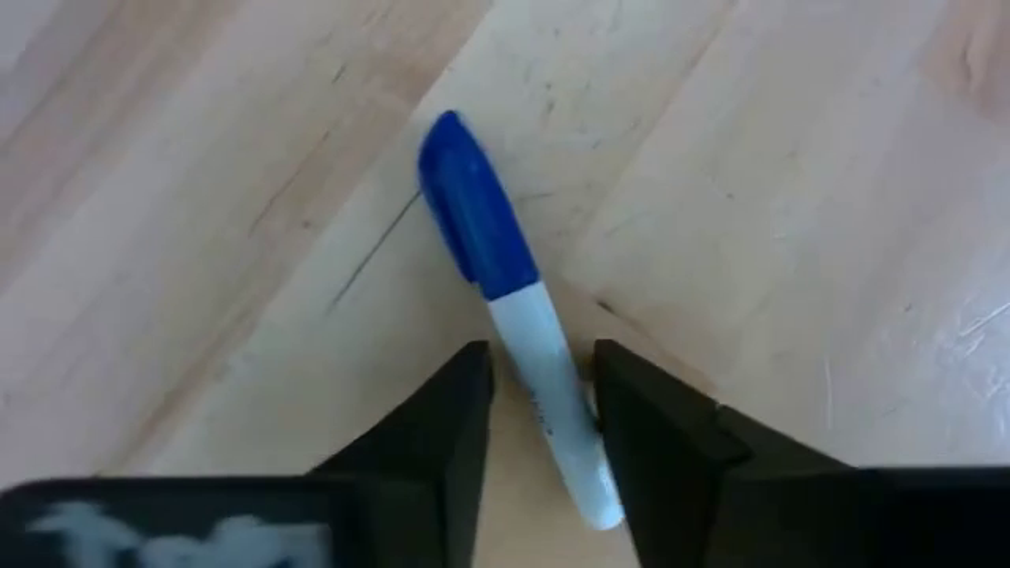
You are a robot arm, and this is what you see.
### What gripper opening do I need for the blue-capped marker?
1.1 cm

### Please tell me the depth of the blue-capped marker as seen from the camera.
The depth is 9.3 cm.

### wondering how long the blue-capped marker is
It's about 8.3 cm long.

